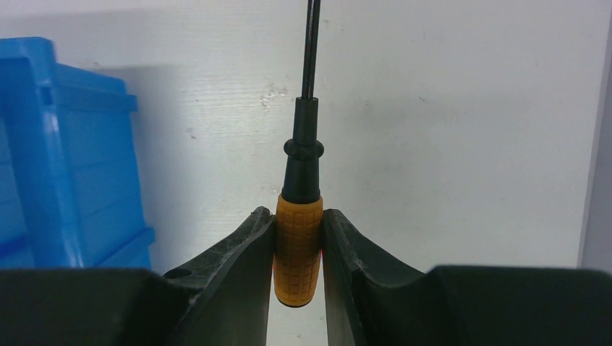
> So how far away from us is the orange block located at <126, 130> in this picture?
No orange block in this image.
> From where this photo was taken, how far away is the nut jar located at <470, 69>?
No nut jar in view.
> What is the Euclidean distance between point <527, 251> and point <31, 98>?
53.7 cm.
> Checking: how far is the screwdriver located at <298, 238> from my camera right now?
13.0 cm.
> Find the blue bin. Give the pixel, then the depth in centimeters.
<66, 158>, 21.1 cm
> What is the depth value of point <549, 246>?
33.8 cm.
